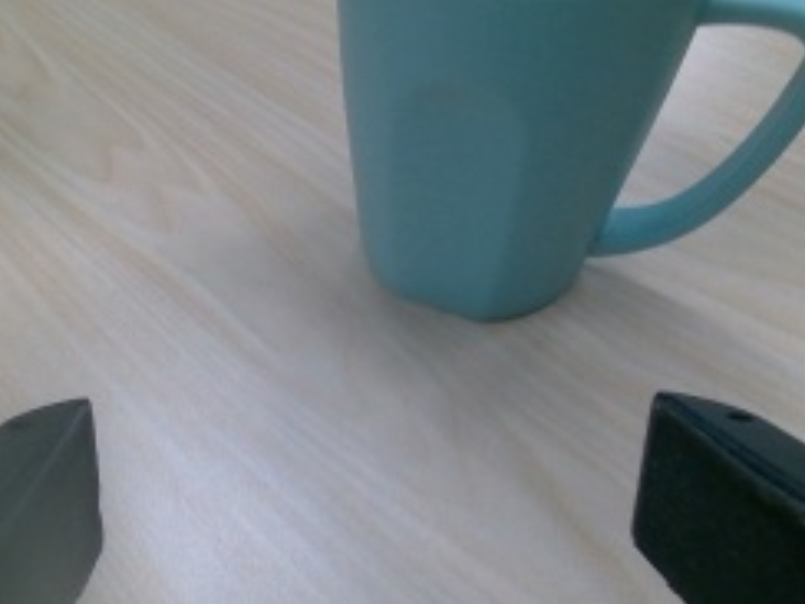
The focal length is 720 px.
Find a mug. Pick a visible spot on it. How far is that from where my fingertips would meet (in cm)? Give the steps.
Where the fingertips would meet: at (362, 434), depth ≈ 11.2 cm
Mug: at (509, 87), depth ≈ 15.5 cm
Ahead = object depth − fingertip depth = 15.5 − 11.2 = 4.3 cm
Right of the fingertips ≈ 3.6 cm
Down from the fingertips ≈ -7.3 cm
Total distance = √(ahead² + right² + down²) = √(4.3² + 3.6² + (-7.3)²) = 9.2 cm
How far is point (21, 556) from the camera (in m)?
0.074
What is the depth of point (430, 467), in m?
0.191
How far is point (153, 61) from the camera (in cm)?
33.6
